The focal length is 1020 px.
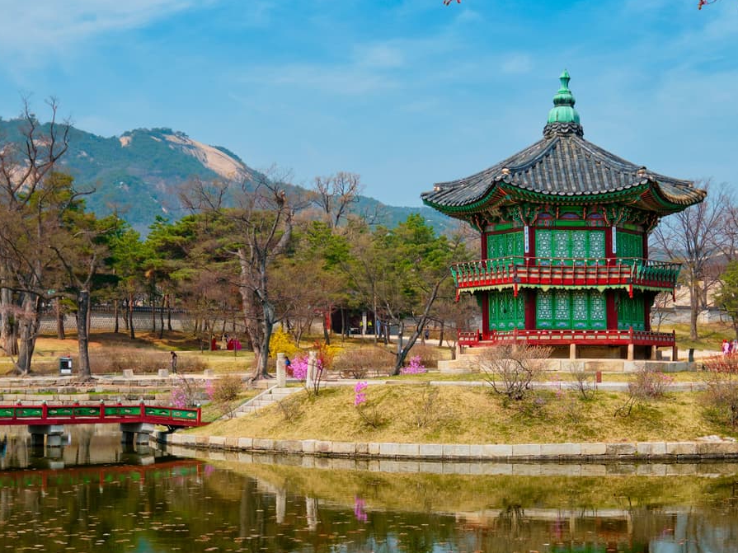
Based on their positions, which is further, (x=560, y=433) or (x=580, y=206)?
(x=580, y=206)

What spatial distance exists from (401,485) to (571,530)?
6.69 m

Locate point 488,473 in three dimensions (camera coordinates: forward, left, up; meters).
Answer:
(25.31, -2.99, -4.92)

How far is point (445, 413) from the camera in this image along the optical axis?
96.8ft

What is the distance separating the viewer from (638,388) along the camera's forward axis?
30384 mm

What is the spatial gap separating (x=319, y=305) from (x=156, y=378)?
52.5 ft

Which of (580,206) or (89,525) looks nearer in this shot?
(89,525)

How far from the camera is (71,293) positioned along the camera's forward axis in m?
65.3

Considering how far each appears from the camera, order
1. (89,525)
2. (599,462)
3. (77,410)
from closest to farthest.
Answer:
1. (89,525)
2. (599,462)
3. (77,410)

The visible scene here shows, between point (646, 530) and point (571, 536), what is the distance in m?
1.47

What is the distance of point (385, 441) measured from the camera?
93.6 feet

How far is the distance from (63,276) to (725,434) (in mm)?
42505

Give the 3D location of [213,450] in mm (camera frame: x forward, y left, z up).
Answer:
(30619, 4625, -5192)

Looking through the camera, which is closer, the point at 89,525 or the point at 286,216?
the point at 89,525

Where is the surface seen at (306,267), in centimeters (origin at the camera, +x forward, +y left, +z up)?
(6414, 389, 56)

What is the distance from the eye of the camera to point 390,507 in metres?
19.8

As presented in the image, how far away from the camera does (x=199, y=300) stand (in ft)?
223

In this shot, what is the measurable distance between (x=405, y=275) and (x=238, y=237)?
17120mm

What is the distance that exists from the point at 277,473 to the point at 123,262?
49098 mm

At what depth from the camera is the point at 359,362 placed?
4141 centimetres

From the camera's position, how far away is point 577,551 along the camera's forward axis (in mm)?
15222

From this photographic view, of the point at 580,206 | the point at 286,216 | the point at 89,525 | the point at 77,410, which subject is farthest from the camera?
the point at 286,216

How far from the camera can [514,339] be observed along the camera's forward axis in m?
38.2
